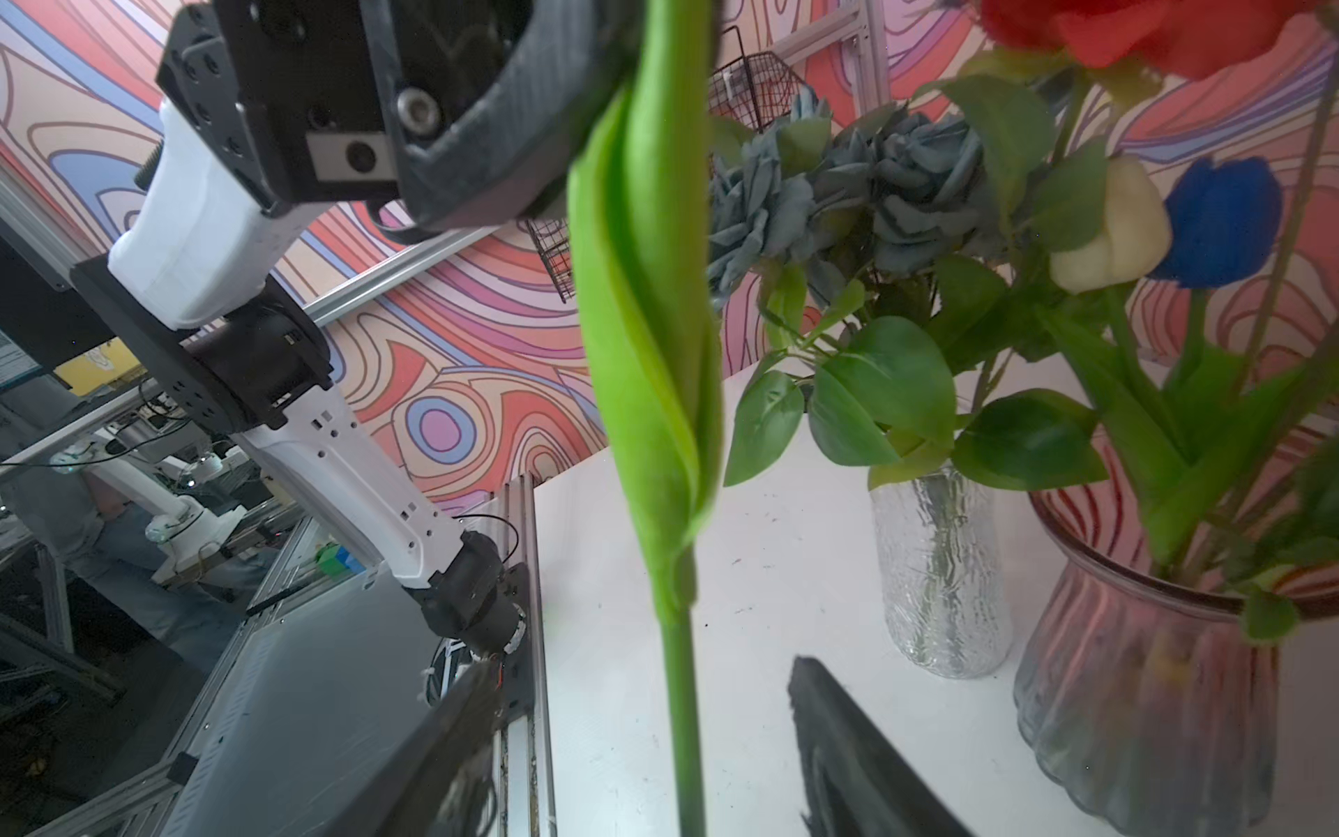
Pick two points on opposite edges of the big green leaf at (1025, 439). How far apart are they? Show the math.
True size ≈ 4.4 cm
Edge pixels: (1018, 393), (1033, 489)
Size in pixels = sqrt((1033 - 1018)^2 + (489 - 393)^2) = 97 px
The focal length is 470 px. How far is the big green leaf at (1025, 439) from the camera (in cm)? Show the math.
Distance = focal length * true size / size in pixels = 470 * 4.4 / 97 = 21.3 cm
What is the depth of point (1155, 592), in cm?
17.6
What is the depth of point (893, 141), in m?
0.267
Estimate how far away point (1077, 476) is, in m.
0.190
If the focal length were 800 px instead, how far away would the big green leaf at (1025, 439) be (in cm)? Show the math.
Distance = focal length * true size / size in pixels = 800 * 4.4 / 97 = 36.3 cm
